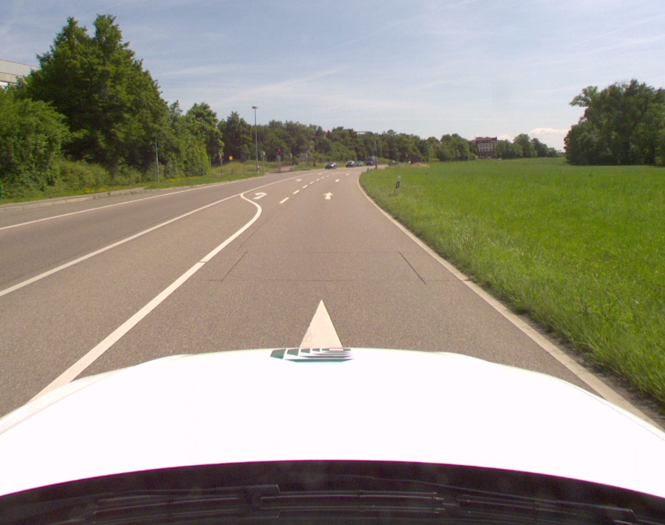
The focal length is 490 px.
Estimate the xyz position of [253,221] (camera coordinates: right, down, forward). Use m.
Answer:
(-2.14, -1.08, 13.01)

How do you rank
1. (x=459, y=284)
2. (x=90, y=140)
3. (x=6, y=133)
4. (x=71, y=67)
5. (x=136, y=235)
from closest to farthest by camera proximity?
1. (x=459, y=284)
2. (x=136, y=235)
3. (x=6, y=133)
4. (x=71, y=67)
5. (x=90, y=140)

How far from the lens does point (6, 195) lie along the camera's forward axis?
2137 centimetres

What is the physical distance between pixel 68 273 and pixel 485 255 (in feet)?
19.6

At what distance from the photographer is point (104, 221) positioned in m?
13.1

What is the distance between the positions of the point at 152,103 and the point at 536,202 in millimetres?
32178

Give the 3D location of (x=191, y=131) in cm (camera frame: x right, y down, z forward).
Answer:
(-1713, -1544, 5670)

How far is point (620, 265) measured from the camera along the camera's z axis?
23.1 ft

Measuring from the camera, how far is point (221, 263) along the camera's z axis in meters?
7.76

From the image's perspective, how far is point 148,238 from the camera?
10.1m

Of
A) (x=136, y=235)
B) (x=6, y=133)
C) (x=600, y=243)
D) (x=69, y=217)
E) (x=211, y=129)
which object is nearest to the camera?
(x=600, y=243)

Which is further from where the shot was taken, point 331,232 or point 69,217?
point 69,217

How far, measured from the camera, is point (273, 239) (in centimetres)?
1016

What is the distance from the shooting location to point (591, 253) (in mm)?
7604

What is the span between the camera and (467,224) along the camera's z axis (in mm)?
10749

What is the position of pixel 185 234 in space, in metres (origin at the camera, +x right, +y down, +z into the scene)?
(-3.24, -0.62, 10.72)

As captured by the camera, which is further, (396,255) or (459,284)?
(396,255)

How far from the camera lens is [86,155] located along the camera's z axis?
31812 mm

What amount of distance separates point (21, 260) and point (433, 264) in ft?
21.5

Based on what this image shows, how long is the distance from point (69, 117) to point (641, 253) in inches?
1350

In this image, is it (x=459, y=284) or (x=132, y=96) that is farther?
(x=132, y=96)

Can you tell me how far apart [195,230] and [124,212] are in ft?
18.6

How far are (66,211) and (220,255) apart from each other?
37.3 feet
